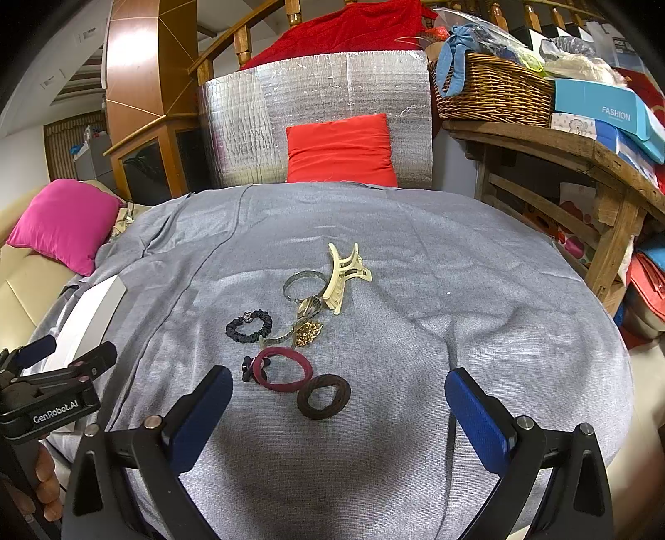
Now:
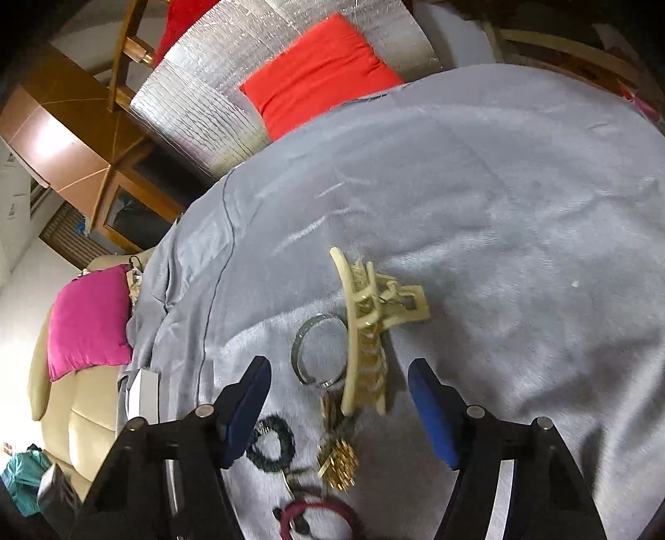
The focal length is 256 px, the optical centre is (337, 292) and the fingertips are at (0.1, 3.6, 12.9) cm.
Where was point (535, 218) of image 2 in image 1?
[436, 266]
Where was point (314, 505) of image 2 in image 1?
[279, 352]
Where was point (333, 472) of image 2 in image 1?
[299, 335]
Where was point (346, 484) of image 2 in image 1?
[308, 340]
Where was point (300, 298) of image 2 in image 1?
[294, 265]
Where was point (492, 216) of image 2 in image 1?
[414, 259]
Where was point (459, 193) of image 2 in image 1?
[402, 247]
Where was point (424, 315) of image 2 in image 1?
[368, 279]
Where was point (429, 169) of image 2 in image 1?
[391, 235]
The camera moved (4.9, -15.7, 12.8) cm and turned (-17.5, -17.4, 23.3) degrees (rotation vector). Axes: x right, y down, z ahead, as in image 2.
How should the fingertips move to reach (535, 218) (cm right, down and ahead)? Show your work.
Same point in image 1: (436, 266)
Lens distortion: too large to triangulate
Depth by eye ~ 14.1 cm
Right of the camera ~ 14.6 cm
Down from the camera ~ -5.5 cm
Offset = (right, down, depth) - fingertips = (14.6, -5.5, 14.1) - (0.1, 3.6, 12.9) = (14.5, -9.1, 1.2) cm
Between the fingers? no
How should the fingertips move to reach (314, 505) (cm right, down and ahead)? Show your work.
Same point in image 1: (279, 352)
Lens distortion: too large to triangulate
Depth by eye ~ 12.8 cm
Right of the camera ~ -1.5 cm
Down from the camera ~ 14.4 cm
Offset = (right, down, depth) - fingertips = (-1.5, 14.4, 12.8) - (0.1, 3.6, 12.9) = (-1.6, 10.8, -0.1) cm
Between the fingers? no
